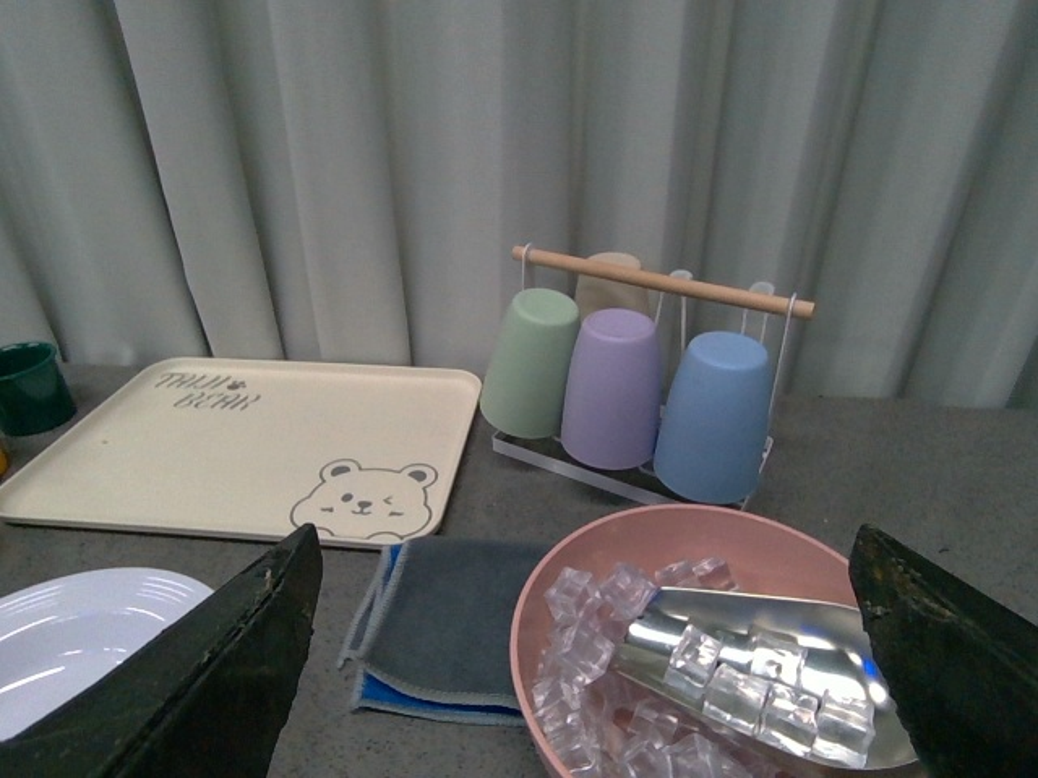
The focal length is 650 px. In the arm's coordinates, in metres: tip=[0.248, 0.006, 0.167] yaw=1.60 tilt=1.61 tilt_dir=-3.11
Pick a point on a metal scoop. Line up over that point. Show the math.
Metal scoop: pixel (837, 663)
Where the gripper would land: below the image
Gap right in the image ≈ 0.135 m
Gap up in the image ≈ 0.128 m
Image right, in the arm's axes = (cos(yaw), sin(yaw)) = (cos(1.60), sin(1.60)) = (-0.029, 1.000)
Image up, in the arm's axes = (-sin(yaw), cos(yaw)) = (-1.000, -0.029)
Move = gap right × image right + gap up × image up = 0.135 × (-0.029, 1.000) + 0.128 × (-1.000, -0.029) = (-0.132, 0.131) m
New position = tip + move = (0.248, 0.006) + (-0.132, 0.131) = (0.116, 0.137) m
Length of the move = √((-0.132)² + 0.131²) = 0.186 m
Lined up already (within 0.02 m)? 0.186 ≥ 0.02, so no
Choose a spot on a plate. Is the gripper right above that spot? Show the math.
Plate: pixel (70, 628)
Where the gripper would land: below the image
Gap right in the image ≈ -0.304 m
Gap up in the image ≈ 0.214 m
Image right, in the arm's axes = (cos(yaw), sin(yaw)) = (cos(1.60), sin(1.60)) = (-0.029, 1.000)
Image up, in the arm's axes = (-sin(yaw), cos(yaw)) = (-1.000, -0.029)
Move = gap right × image right + gap up × image up = -0.304 × (-0.029, 1.000) + 0.214 × (-1.000, -0.029) = (-0.205, -0.310) m
New position = tip + move = (0.248, 0.006) + (-0.205, -0.310) = (0.043, -0.304) m
Length of the move = √((-0.205)² + (-0.310)²) = 0.372 m
Lined up (within 0.02 m)? 0.372 ≥ 0.02, so no
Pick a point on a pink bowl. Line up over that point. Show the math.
Pink bowl: pixel (772, 559)
Where the gripper would land: below the image
Gap right in the image ≈ 0.135 m
Gap up in the image ≈ 0.215 m
Image right, in the arm's axes = (cos(yaw), sin(yaw)) = (cos(1.60), sin(1.60)) = (-0.029, 1.000)
Image up, in the arm's axes = (-sin(yaw), cos(yaw)) = (-1.000, -0.029)
Move = gap right × image right + gap up × image up = 0.135 × (-0.029, 1.000) + 0.215 × (-1.000, -0.029) = (-0.219, 0.129) m
New position = tip + move = (0.248, 0.006) + (-0.219, 0.129) = (0.029, 0.135) m
Length of the move = √((-0.219)² + 0.129²) = 0.254 m
Lined up already (within 0.02 m)? 0.254 ≥ 0.02, so no
